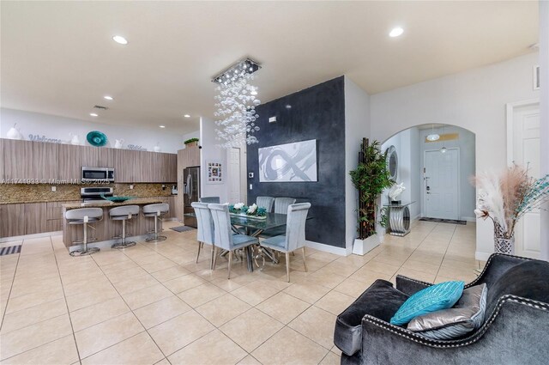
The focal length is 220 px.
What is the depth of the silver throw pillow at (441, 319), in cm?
105.4
